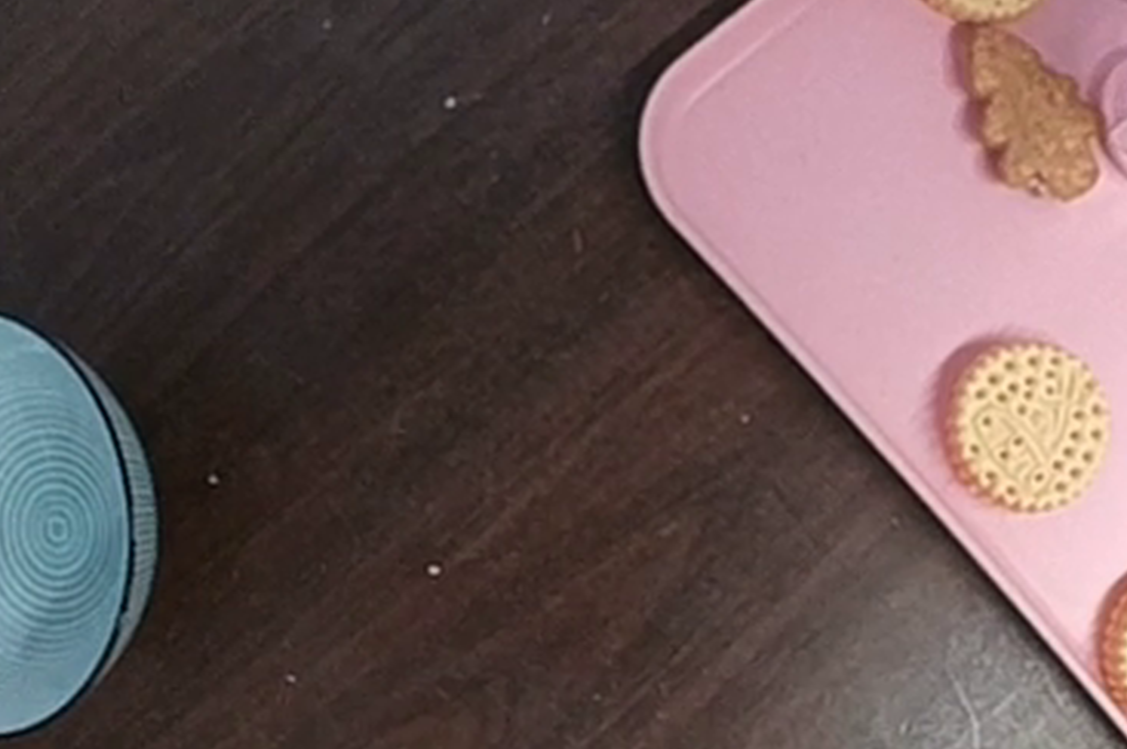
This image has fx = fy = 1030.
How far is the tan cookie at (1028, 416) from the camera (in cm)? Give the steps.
Actual span ≈ 4.6 cm
Edges: (1028, 345), (1028, 511)
Apparent span = 511 − 345 = 166 px
Depth = focal length × actual span ÷ apparent span = 1030 × 4.6 ÷ 166 = 28.5 cm
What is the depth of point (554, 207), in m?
0.289
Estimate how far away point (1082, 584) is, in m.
0.280
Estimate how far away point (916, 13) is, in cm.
29.1
